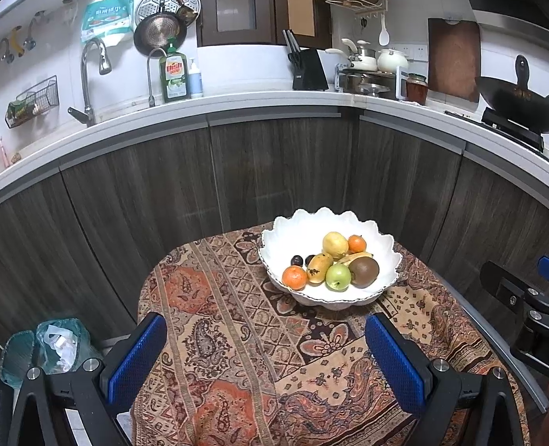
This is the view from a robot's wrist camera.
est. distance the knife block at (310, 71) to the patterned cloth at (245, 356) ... 1172 mm
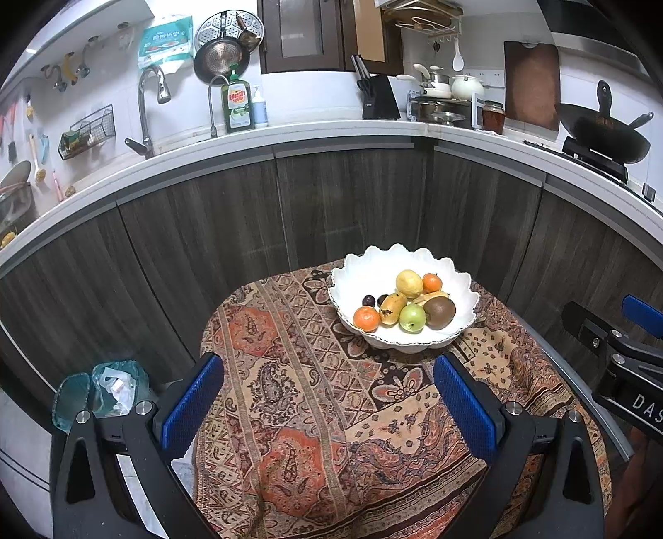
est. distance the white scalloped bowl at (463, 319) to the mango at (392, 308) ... 136 mm
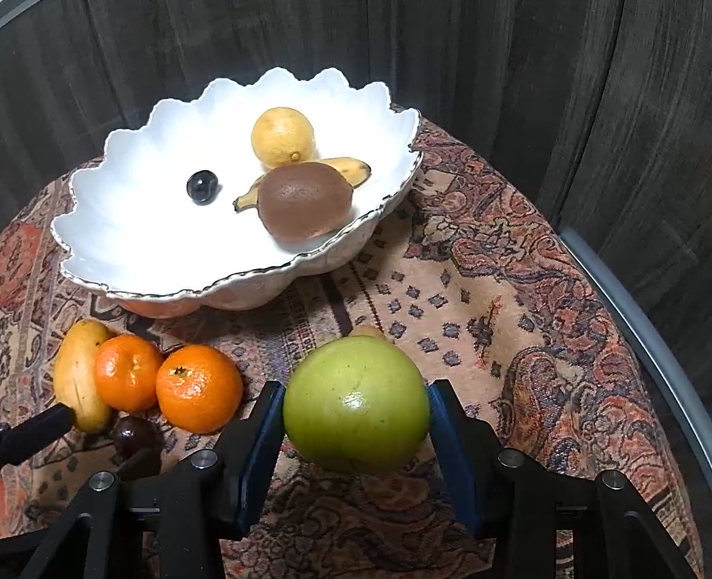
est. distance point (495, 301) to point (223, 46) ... 498 mm
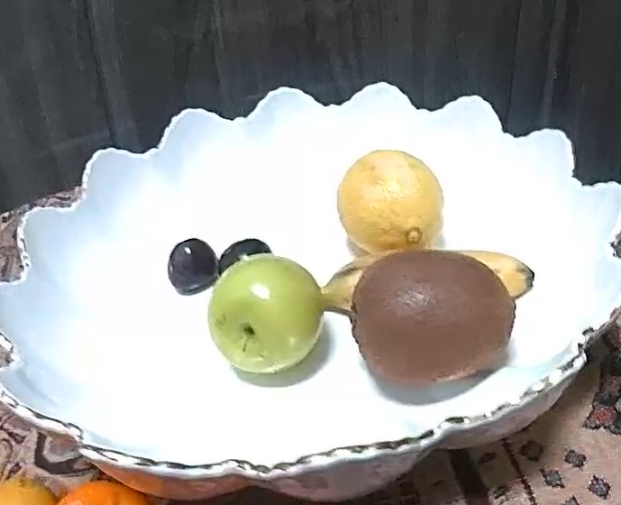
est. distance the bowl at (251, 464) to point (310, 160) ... 242 mm
